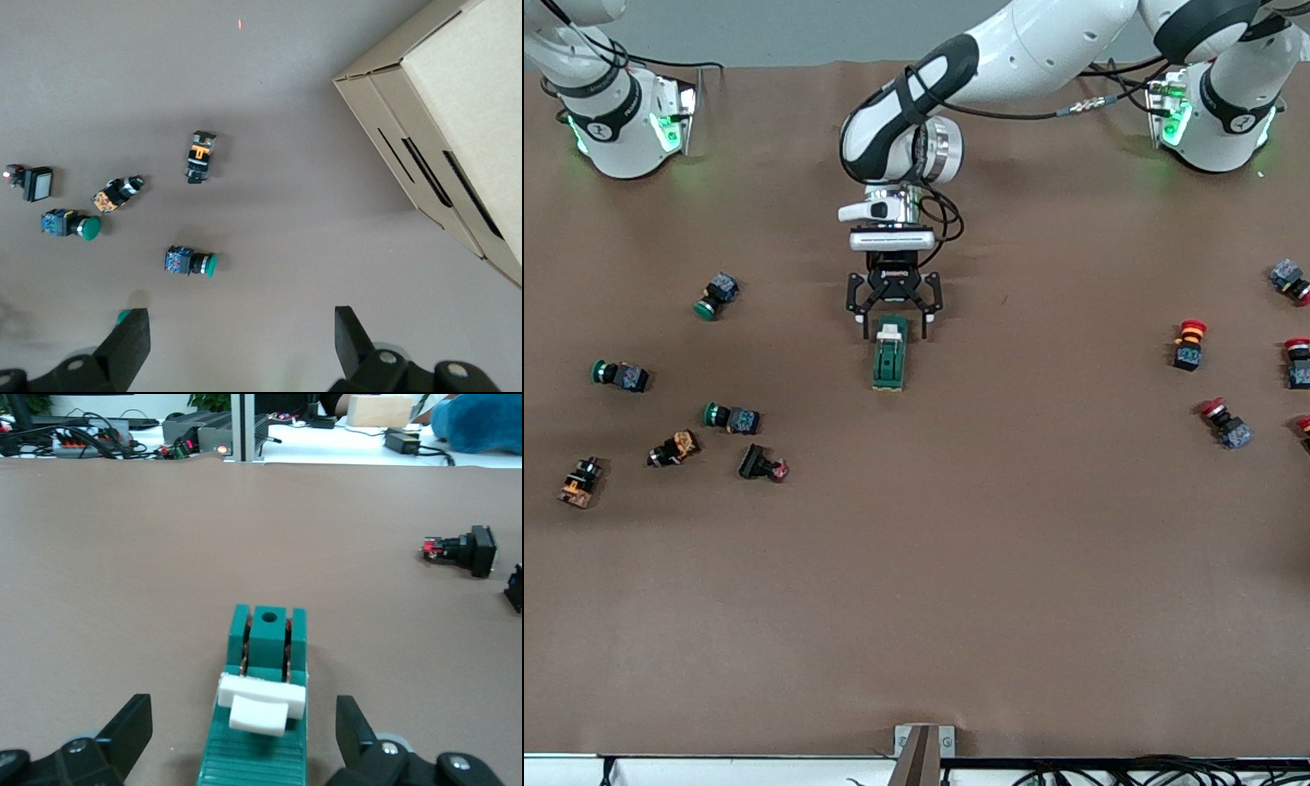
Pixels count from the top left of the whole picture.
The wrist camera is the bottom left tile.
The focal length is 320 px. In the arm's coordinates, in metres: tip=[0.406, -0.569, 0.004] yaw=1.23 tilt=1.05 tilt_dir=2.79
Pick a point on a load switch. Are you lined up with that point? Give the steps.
Load switch: at (266, 646)
Where the gripper would land if lowered vertically: (243, 713)
Offset right in the image ≈ 0.012 m
Offset up in the image ≈ 0.017 m
Image right, in the arm's axes = (cos(yaw), sin(yaw)) = (cos(1.23), sin(1.23)) = (0.334, 0.942)
Image up, in the arm's axes = (-sin(yaw), cos(yaw)) = (-0.942, 0.334)
Move = offset right × image right + offset up × image up = 0.012 × (0.334, 0.942) + 0.017 × (-0.942, 0.334) = (-0.012, 0.017) m
New position = tip + move = (0.406, -0.569) + (-0.012, 0.017) = (0.394, -0.552) m
Distance to move = √((-0.012)² + 0.017²) = 0.021 m
Lined up (within 0.02 m)? 0.021 ≥ 0.02, so no
